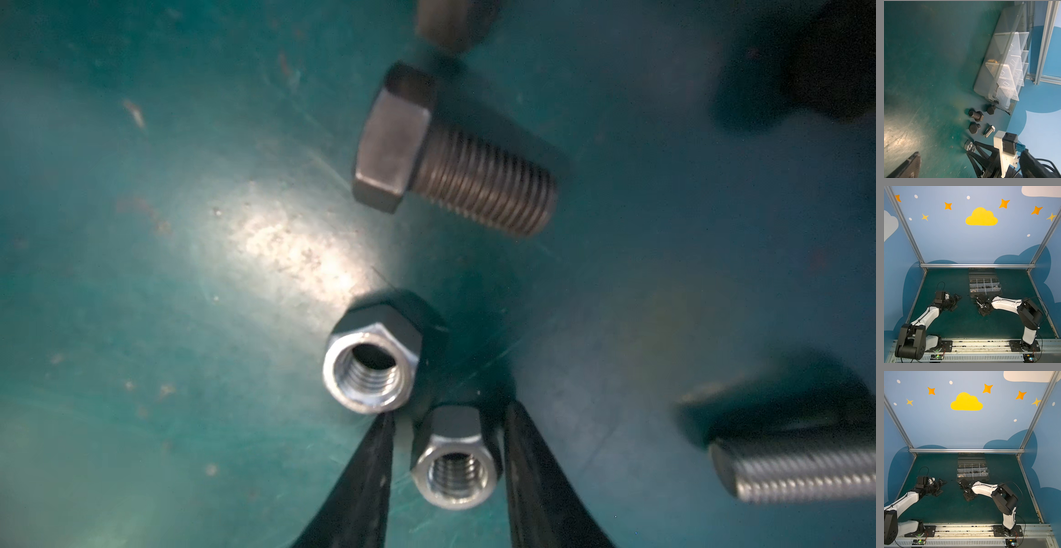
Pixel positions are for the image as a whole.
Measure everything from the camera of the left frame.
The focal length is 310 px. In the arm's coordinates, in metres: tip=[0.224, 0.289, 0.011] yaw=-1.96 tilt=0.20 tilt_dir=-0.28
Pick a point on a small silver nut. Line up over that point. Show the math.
Small silver nut: pixel (455, 466)
Where the gripper would land: (452, 443)
Gap right in the picture: about 0.002 m
Gap up in the picture: about -0.004 m
Picture right, in the arm's axes = (cos(yaw), sin(yaw)) = (cos(-1.96), sin(-1.96)) = (-0.379, -0.925)
Picture up, in the arm's axes = (-sin(yaw), cos(yaw)) = (0.925, -0.379)
Move = gap right * picture right + gap up * picture up = 0.002 * (-0.379, -0.925) + (-0.004) * (0.925, -0.379) = (-0.004, 0.000) m
New position = tip + move = (0.224, 0.289) + (-0.004, 0.000) = (0.220, 0.289) m
Length of the move = sqrt((-0.004)^2 + 0.000^2) = 0.004 m
Lined up before moving (within 0.02 m)? 0.004 < 0.02, so yes
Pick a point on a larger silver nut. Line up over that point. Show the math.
Larger silver nut: pixel (368, 368)
Where the gripper would land: (452, 443)
Gap right in the picture: about -0.024 m
Gap up in the picture: about 0.025 m
Picture right, in the arm's axes = (cos(yaw), sin(yaw)) = (cos(-1.96), sin(-1.96)) = (-0.379, -0.925)
Picture up, in the arm's axes = (-sin(yaw), cos(yaw)) = (0.925, -0.379)
Move = gap right * picture right + gap up * picture up = -0.024 * (-0.379, -0.925) + 0.025 * (0.925, -0.379) = (0.032, 0.013) m
New position = tip + move = (0.224, 0.289) + (0.032, 0.013) = (0.256, 0.302) m
Length of the move = sqrt(0.032^2 + 0.013^2) = 0.035 m
Lined up before moving (within 0.02 m)? 0.035 >= 0.02, so no
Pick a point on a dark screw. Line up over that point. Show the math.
Dark screw: pixel (445, 161)
Where the gripper would land: (452, 443)
Gap right in the picture: about -0.003 m
Gap up in the picture: about 0.076 m
Picture right, in the arm's axes = (cos(yaw), sin(yaw)) = (cos(-1.96), sin(-1.96)) = (-0.379, -0.925)
Picture up, in the arm's axes = (-sin(yaw), cos(yaw)) = (0.925, -0.379)
Move = gap right * picture right + gap up * picture up = -0.003 * (-0.379, -0.925) + 0.076 * (0.925, -0.379) = (0.071, -0.026) m
New position = tip + move = (0.224, 0.289) + (0.071, -0.026) = (0.295, 0.263) m
Length of the move = sqrt(0.071^2 + (-0.026)^2) = 0.076 m
Lined up before moving (within 0.02 m)? 0.076 >= 0.02, so no
